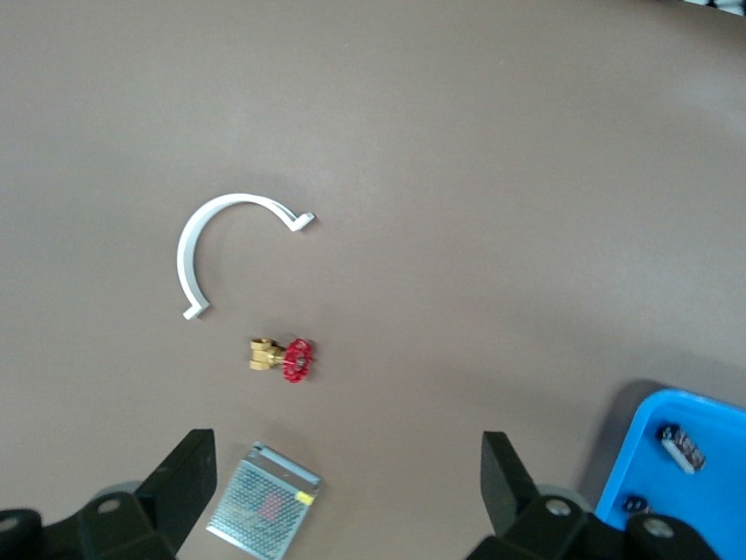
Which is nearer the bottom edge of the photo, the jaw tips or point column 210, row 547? Point column 210, row 547 is nearer the bottom of the photo than the jaw tips.
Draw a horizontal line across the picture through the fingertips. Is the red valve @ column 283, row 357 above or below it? In the picture, the red valve @ column 283, row 357 is above the fingertips.
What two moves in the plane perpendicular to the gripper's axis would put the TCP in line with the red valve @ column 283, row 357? It's 10.2 cm left and 5.8 cm down.
